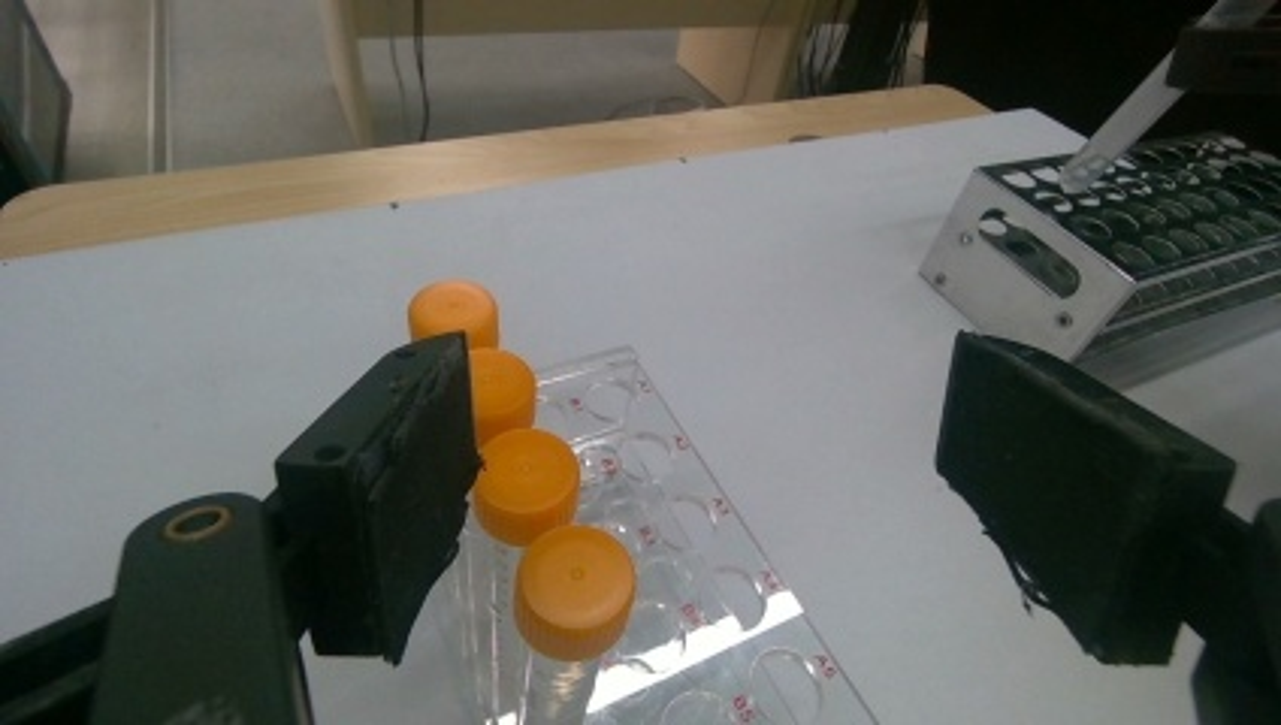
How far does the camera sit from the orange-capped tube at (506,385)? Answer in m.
roughly 0.139 m
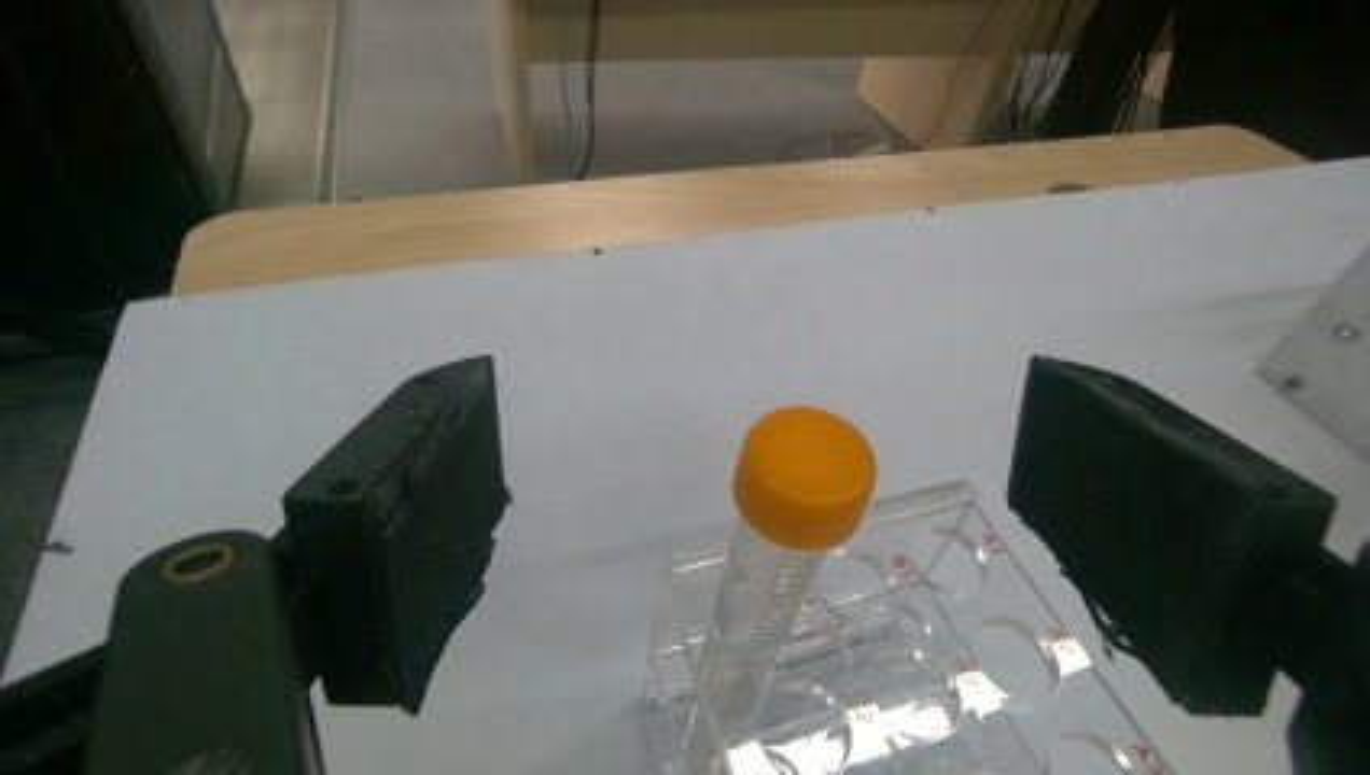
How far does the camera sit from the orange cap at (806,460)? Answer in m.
roughly 0.106 m
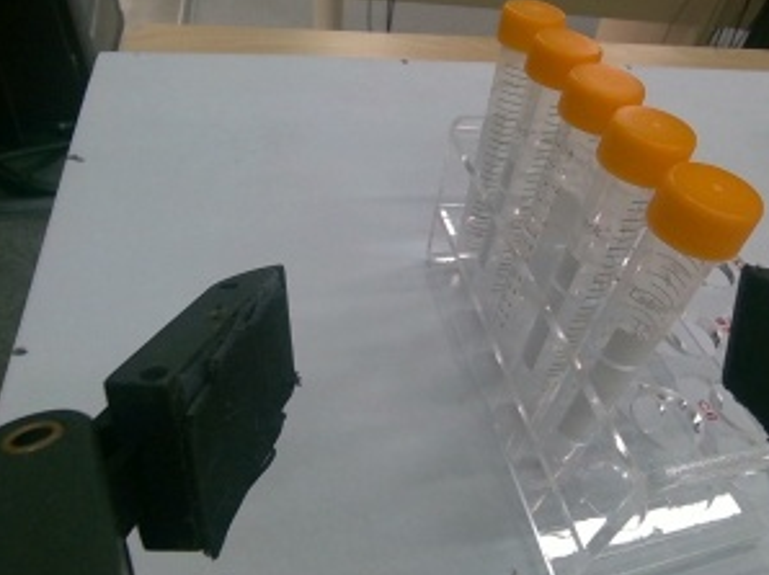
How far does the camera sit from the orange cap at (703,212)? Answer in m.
roughly 0.109 m
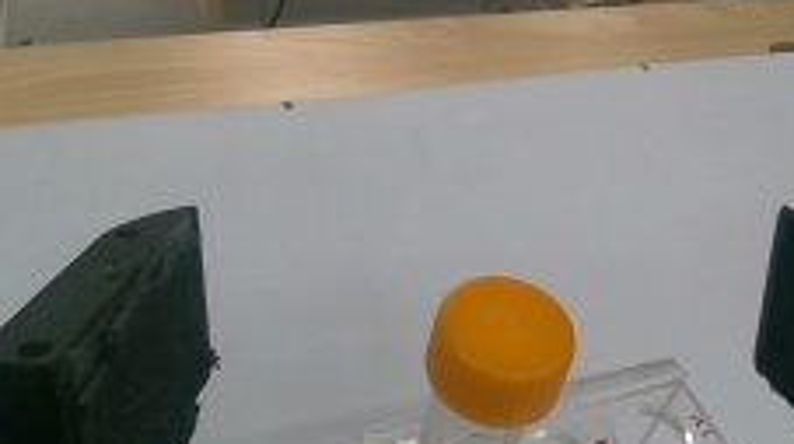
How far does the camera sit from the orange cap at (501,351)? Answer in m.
roughly 0.107 m
